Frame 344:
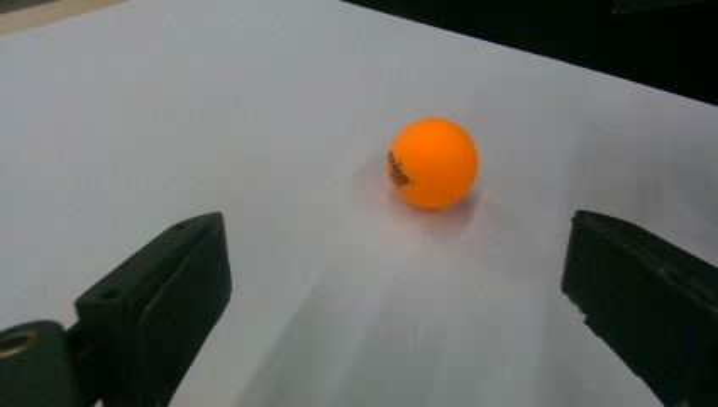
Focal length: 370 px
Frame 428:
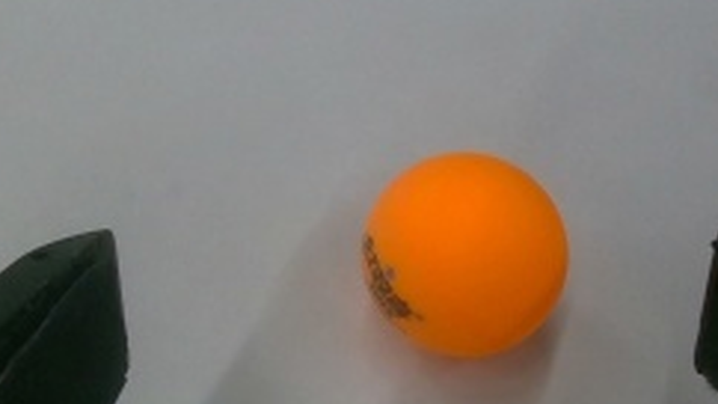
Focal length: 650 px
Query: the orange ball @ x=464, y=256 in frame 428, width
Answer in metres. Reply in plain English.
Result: In reality, the orange ball @ x=464, y=256 in frame 428 is 0.038 m wide.
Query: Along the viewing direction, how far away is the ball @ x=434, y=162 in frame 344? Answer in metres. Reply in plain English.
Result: The z-distance from the camera to the ball @ x=434, y=162 in frame 344 is 0.149 m.
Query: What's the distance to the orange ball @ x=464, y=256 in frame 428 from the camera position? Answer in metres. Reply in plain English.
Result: Along the camera's viewing axis, the orange ball @ x=464, y=256 in frame 428 is 0.112 m out.
